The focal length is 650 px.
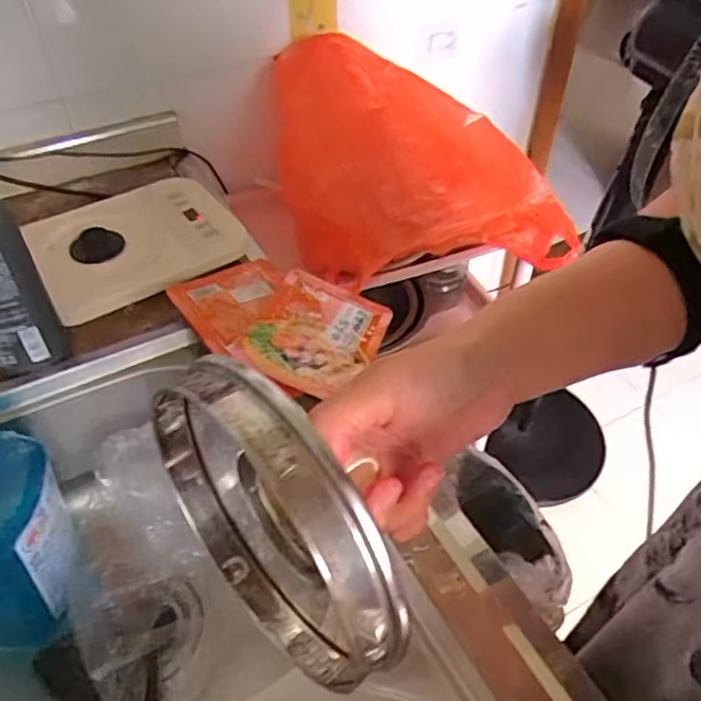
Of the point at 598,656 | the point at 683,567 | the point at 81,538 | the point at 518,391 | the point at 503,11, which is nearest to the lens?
the point at 518,391

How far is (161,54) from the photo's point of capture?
3.504ft

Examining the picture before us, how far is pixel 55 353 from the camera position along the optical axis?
0.60 m

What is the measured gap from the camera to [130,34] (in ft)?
3.35

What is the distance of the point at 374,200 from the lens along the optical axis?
0.85 meters

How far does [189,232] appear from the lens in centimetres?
72.4

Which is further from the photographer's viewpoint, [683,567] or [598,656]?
[598,656]

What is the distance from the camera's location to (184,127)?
87.6 cm

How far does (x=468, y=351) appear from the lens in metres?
0.29

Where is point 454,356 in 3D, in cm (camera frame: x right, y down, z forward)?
(4.6, 0.3, 28.6)

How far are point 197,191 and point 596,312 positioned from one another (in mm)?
577

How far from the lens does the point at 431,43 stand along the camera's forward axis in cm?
100.8

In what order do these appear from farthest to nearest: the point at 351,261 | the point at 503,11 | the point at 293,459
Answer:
the point at 503,11 > the point at 351,261 > the point at 293,459

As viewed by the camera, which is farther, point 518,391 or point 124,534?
point 124,534

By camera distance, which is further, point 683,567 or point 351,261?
point 351,261

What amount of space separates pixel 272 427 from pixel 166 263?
0.51 meters

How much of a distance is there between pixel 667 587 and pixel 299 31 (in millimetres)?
790

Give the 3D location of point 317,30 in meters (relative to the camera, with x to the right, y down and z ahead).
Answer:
(-0.044, -0.441, 0.902)

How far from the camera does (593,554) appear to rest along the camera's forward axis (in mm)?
1391

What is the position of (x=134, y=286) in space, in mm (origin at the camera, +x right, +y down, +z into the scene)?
(-221, -66, 671)

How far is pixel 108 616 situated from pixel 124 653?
1.37 inches

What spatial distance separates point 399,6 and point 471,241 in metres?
0.35

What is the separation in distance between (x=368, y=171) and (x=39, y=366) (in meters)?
0.47
